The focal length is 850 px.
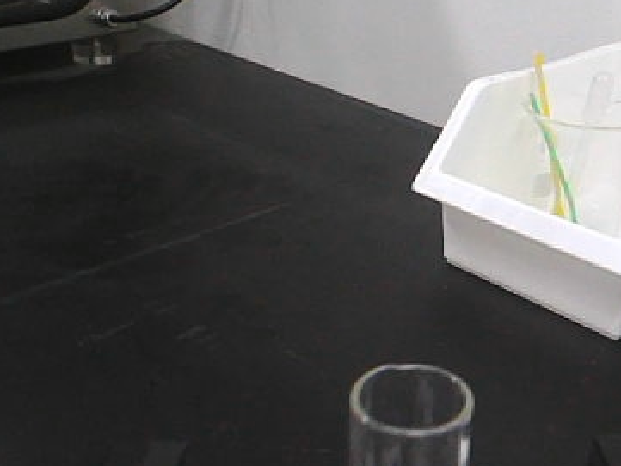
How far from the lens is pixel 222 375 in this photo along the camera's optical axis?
476 millimetres

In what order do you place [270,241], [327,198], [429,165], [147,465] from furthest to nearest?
1. [327,198]
2. [270,241]
3. [429,165]
4. [147,465]

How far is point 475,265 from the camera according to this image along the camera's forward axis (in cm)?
55.4

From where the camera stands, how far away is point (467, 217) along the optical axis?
1.734 feet

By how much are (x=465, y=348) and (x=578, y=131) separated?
18.2cm

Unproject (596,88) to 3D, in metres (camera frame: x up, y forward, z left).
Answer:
(0.105, 0.607, -0.207)

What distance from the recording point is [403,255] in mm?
619

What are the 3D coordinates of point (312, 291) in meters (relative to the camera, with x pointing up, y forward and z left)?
(-0.039, 0.569, -0.001)

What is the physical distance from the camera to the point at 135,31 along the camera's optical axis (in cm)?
108.0

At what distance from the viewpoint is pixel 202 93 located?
95.2 cm

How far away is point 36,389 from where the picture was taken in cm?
46.0

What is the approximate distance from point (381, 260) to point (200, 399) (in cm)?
20.1

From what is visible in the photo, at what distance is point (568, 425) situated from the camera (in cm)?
43.6

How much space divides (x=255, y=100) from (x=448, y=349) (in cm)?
49.8

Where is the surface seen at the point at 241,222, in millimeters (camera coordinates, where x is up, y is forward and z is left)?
(8, 665, 53)

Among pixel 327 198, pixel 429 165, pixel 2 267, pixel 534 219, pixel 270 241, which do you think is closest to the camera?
pixel 534 219

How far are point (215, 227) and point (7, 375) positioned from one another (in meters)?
0.219

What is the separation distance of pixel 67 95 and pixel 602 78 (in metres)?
0.562

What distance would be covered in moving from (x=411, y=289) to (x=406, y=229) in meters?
0.096

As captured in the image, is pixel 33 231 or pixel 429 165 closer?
pixel 429 165

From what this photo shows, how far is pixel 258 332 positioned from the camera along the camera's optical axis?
0.520 m

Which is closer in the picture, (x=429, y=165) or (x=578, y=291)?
(x=578, y=291)

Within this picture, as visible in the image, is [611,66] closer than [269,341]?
No
